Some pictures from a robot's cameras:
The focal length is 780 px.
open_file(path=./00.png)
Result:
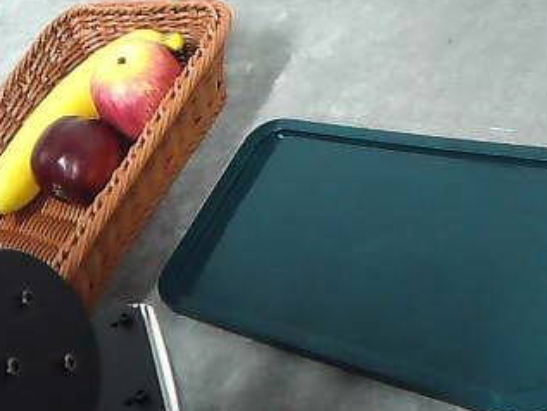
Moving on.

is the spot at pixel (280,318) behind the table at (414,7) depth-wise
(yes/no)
No.
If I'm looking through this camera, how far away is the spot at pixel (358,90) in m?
0.560
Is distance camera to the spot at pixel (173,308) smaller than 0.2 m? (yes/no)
No.
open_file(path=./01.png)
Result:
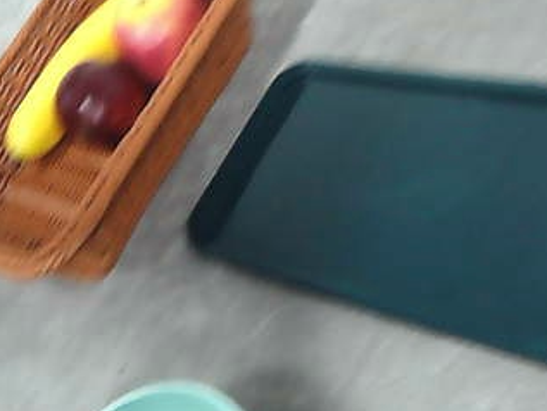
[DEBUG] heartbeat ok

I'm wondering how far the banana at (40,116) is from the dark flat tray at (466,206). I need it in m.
0.314
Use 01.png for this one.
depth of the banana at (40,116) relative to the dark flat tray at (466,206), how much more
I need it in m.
0.140
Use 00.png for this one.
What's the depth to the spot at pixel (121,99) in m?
0.557
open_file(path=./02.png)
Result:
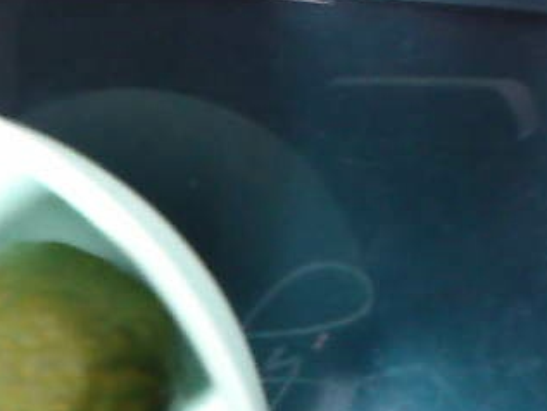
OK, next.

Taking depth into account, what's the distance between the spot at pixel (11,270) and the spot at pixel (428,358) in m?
0.074
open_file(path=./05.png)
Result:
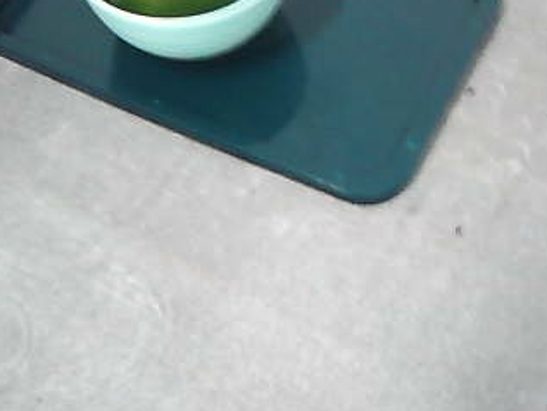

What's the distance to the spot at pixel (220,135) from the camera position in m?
0.406
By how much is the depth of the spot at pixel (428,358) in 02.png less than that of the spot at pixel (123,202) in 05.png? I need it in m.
0.255
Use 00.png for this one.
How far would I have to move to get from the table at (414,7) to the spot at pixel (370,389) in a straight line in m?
0.311
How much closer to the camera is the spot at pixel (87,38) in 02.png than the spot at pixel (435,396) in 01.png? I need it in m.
0.231
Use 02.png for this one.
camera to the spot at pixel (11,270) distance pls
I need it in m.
0.108
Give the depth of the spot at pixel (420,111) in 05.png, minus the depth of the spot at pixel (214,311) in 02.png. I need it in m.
0.303
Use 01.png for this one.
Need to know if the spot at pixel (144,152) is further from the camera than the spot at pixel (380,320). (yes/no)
Yes.
